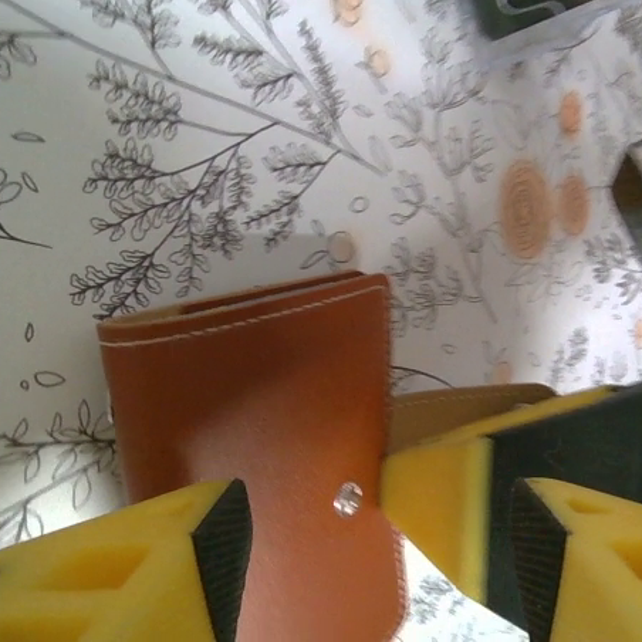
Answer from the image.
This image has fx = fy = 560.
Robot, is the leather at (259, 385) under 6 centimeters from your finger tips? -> yes
